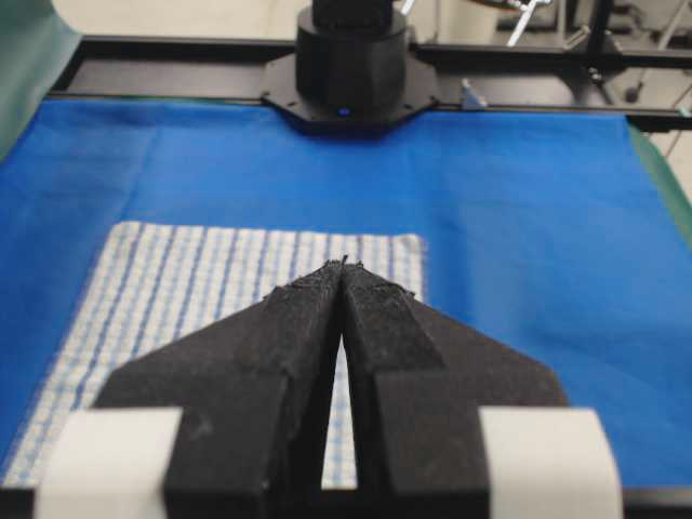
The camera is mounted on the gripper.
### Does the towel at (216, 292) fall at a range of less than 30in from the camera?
Yes

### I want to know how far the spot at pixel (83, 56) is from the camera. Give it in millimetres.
Around 741mm

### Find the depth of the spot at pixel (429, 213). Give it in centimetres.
Around 56.0cm

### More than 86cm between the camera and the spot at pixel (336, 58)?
No

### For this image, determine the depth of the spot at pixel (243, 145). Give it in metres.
Around 0.624m

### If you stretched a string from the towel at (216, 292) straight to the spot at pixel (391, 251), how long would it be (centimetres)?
Around 13.6cm

